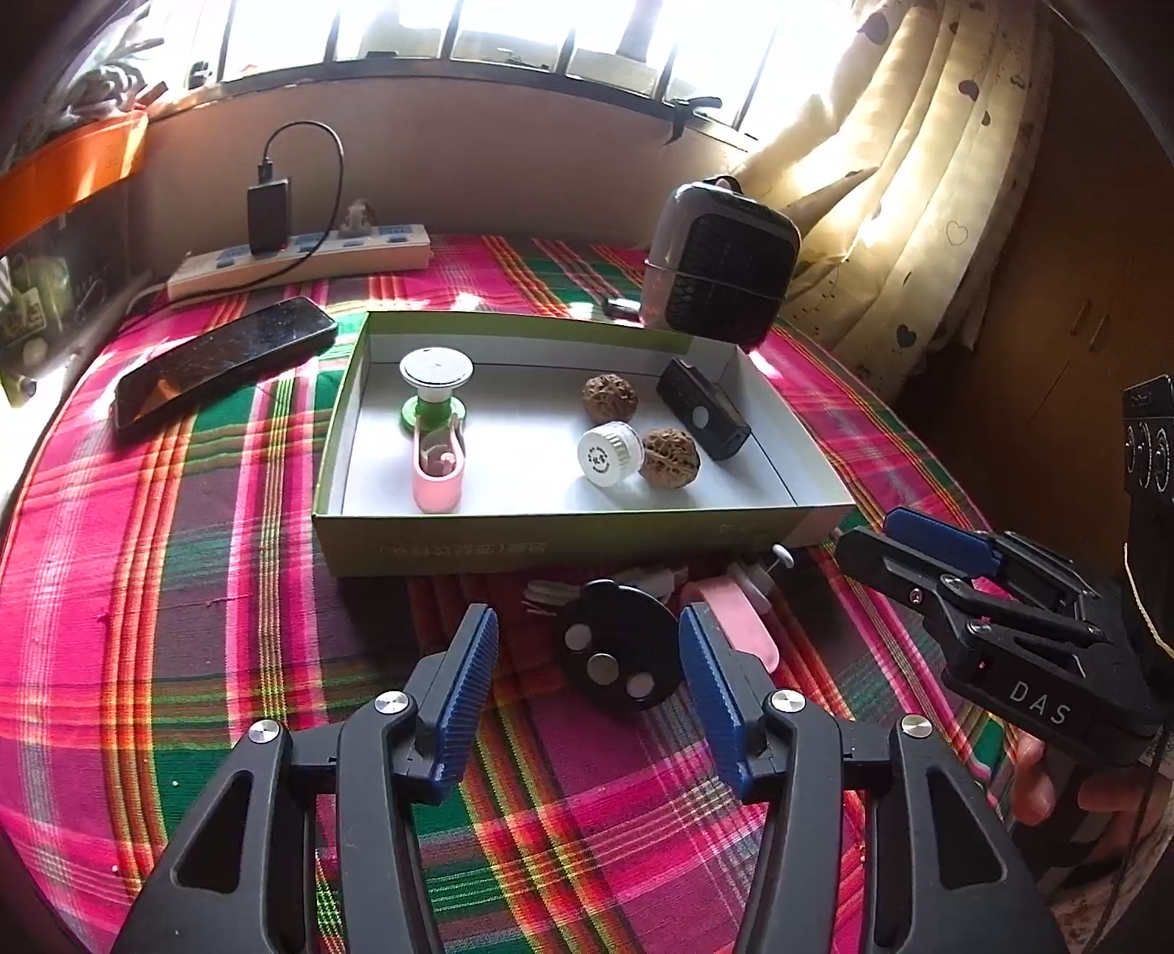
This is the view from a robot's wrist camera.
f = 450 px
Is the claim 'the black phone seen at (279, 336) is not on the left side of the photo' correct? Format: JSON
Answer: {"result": "no"}
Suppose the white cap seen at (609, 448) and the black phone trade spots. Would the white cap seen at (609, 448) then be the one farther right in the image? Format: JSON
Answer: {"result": "no"}
